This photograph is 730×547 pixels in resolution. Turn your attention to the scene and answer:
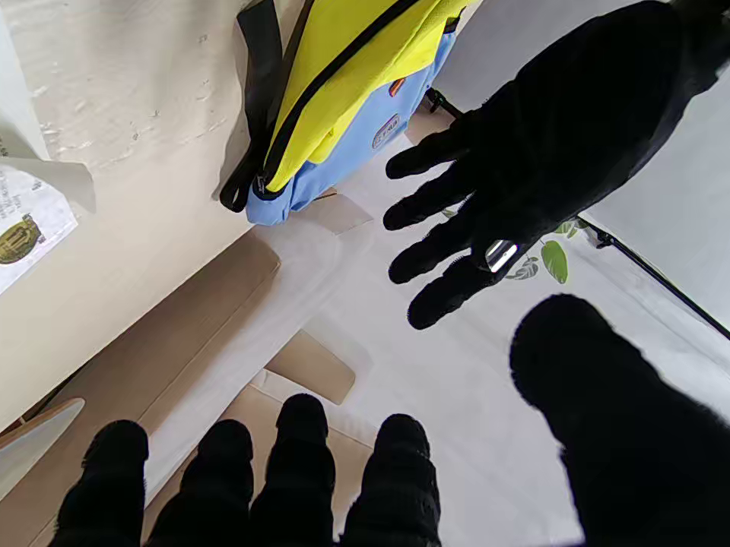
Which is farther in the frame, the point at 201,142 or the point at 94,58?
the point at 201,142

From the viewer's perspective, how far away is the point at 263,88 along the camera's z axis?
0.291m

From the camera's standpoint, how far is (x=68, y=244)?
224mm

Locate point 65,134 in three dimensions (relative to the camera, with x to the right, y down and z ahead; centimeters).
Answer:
(-13.6, -6.4, 17.0)

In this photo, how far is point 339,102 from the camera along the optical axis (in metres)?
0.308

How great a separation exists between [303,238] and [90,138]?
539 mm

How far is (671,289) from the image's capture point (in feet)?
3.725

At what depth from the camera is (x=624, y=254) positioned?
1129 millimetres

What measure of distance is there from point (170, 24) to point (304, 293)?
506 millimetres

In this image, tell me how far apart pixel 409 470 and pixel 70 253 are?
0.239 m

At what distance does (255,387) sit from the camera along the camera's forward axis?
0.577 metres

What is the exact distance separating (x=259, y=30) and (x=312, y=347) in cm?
47.0

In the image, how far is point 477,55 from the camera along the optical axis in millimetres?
1120

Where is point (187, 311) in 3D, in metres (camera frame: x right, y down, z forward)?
(-0.254, 0.055, 0.563)

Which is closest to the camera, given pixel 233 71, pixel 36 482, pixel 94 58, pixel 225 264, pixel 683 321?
pixel 94 58

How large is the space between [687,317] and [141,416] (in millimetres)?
1221

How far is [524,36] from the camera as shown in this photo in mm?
1074

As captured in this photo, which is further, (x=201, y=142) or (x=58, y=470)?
(x=58, y=470)

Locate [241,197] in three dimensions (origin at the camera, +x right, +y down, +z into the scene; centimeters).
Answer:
(-12.3, -7.6, 39.9)

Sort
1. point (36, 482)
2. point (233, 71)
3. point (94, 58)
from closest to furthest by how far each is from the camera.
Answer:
point (94, 58)
point (233, 71)
point (36, 482)

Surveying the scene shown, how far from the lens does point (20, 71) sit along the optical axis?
0.134 m

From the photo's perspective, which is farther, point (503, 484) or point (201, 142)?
point (503, 484)

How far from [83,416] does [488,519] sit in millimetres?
564
